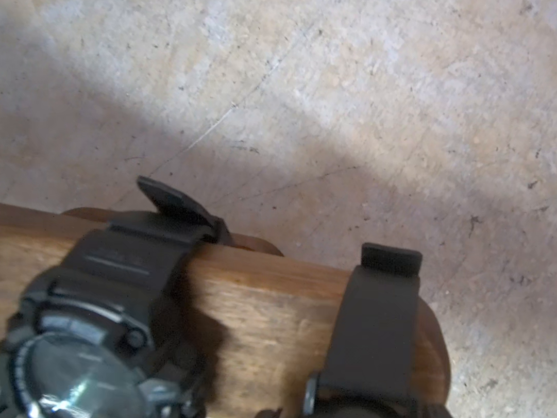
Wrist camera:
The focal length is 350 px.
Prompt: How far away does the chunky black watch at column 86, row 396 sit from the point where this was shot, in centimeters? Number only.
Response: 9.8

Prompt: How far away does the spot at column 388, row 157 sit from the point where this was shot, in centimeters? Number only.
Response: 17.9

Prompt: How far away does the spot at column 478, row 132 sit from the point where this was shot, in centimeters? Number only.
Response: 16.8

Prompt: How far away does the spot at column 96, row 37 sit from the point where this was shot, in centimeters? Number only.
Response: 22.5

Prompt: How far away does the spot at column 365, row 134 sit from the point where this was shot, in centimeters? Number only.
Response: 18.3

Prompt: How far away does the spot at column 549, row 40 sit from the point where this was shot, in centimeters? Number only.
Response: 16.3

